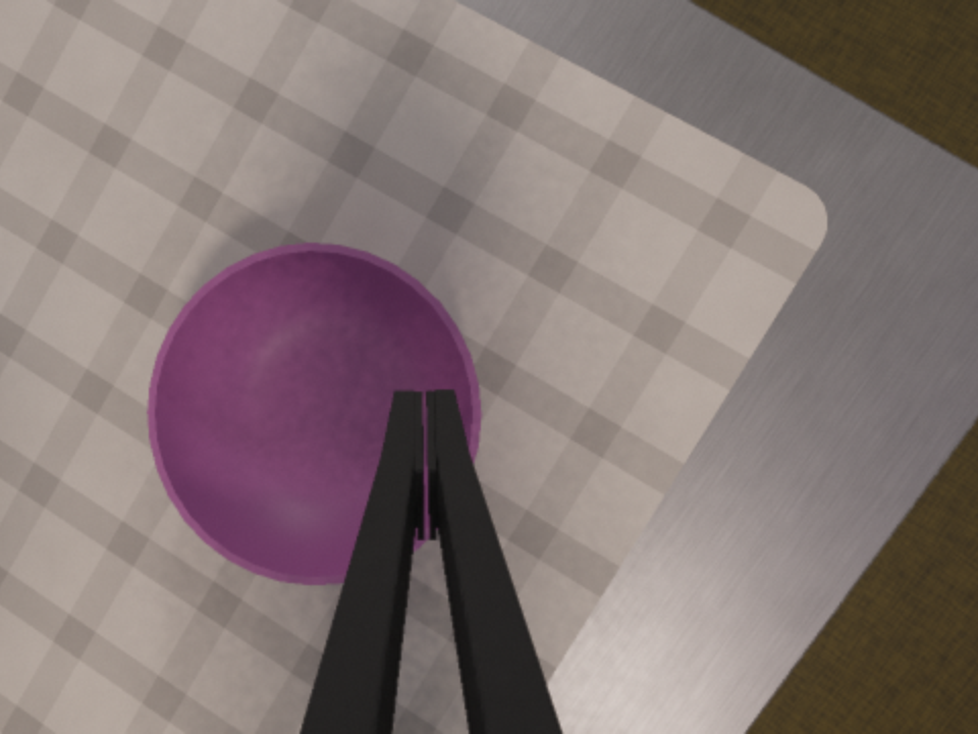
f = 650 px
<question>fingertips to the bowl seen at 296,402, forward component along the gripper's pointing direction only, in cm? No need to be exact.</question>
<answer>10 centimetres</answer>
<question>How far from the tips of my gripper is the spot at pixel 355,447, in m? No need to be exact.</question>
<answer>0.12 metres</answer>
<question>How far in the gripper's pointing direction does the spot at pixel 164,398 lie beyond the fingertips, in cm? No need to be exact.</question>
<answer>8 centimetres</answer>
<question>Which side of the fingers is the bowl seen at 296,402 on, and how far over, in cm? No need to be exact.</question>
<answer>5 centimetres left</answer>
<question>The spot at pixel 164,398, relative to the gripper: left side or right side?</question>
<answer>Left</answer>
